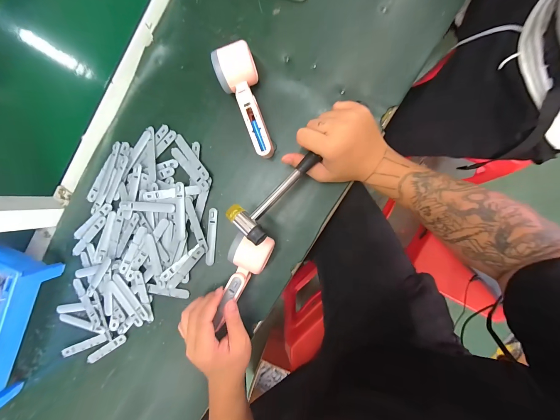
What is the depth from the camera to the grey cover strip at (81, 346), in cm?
45.4
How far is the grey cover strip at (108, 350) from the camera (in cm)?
44.5
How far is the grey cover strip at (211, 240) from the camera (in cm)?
41.2
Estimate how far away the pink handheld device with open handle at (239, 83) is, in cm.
37.0
